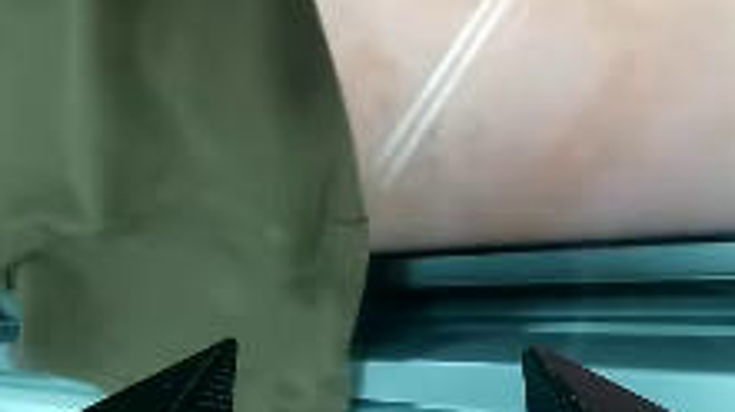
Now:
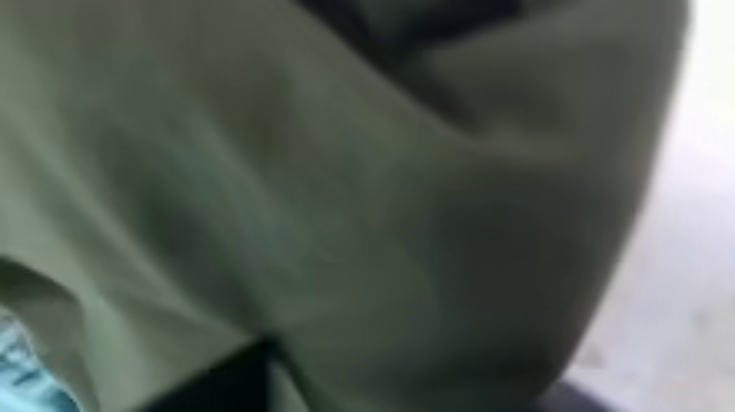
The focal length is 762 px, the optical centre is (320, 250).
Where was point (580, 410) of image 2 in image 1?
on the gripper
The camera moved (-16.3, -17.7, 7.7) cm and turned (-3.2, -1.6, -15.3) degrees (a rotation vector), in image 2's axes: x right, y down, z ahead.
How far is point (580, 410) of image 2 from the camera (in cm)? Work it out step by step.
Same point in image 1: it moves with the camera, so can't triangulate
Depth ~ 12.6 cm
